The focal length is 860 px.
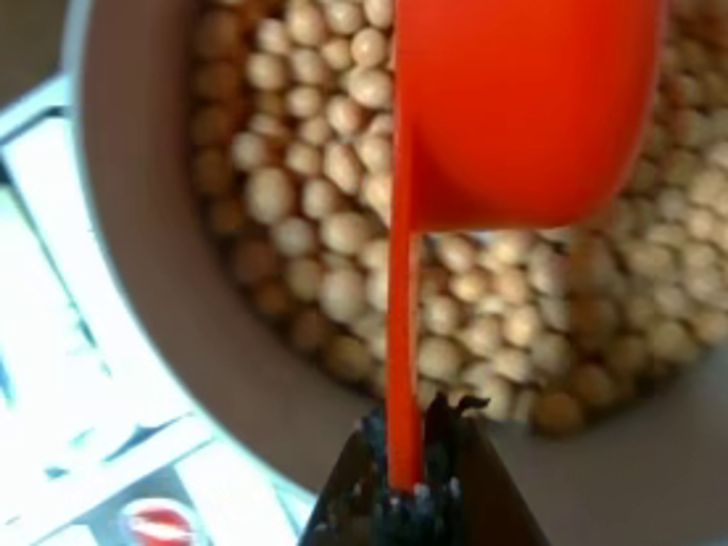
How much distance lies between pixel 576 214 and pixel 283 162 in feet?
0.17

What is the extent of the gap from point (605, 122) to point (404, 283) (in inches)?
1.14

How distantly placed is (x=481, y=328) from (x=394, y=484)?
0.06m

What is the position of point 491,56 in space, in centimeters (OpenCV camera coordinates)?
(1.3, -2.3, 8.8)

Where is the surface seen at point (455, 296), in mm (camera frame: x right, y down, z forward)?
(14, 4, 135)

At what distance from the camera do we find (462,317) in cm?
13.6

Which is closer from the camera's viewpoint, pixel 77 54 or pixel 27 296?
pixel 77 54

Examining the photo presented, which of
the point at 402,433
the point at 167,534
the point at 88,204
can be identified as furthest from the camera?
the point at 167,534

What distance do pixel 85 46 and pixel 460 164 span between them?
5.3cm

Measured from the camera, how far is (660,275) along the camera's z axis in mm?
134

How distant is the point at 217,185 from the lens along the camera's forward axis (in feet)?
0.43

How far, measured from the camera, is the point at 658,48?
0.307 ft

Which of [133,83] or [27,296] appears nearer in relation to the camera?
[133,83]

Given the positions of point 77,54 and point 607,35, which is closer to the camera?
point 607,35

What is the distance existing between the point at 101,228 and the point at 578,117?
0.06 m

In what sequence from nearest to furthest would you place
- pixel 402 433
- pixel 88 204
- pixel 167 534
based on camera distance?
1. pixel 402 433
2. pixel 88 204
3. pixel 167 534

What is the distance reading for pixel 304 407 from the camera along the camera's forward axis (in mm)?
124

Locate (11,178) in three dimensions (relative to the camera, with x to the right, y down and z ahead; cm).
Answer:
(-7.2, -2.0, 17.6)

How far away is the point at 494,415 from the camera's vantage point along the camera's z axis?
0.13 metres

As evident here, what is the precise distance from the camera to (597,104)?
9.1cm

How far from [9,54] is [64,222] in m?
0.05

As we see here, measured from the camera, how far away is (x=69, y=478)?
0.571ft

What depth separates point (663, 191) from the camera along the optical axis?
13.5cm
